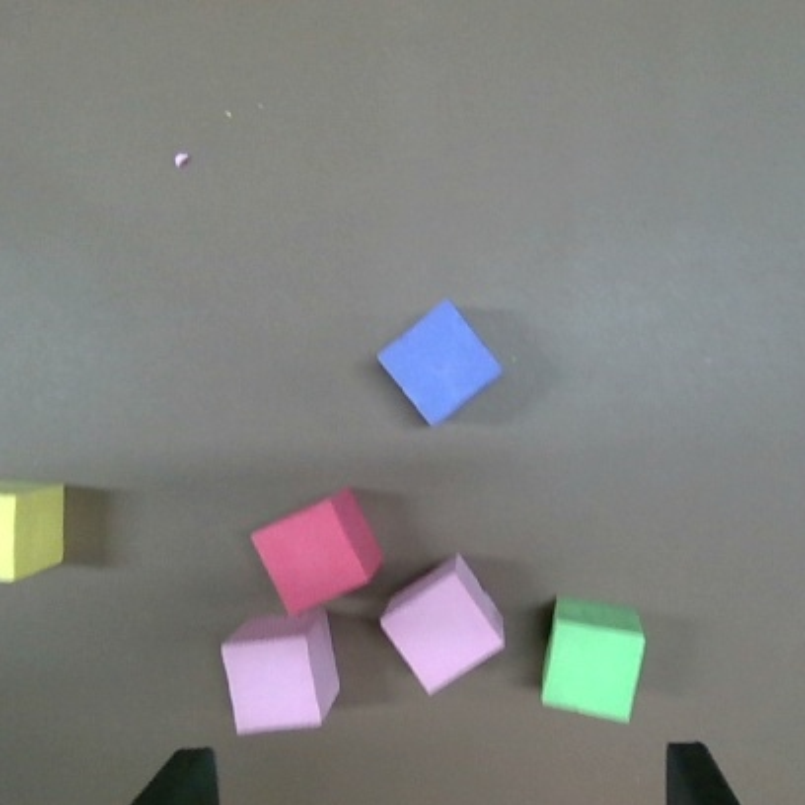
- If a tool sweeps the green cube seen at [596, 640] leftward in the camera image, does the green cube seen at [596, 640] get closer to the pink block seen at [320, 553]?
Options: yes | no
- yes
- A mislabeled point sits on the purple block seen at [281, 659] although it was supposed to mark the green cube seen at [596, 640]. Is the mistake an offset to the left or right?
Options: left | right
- left
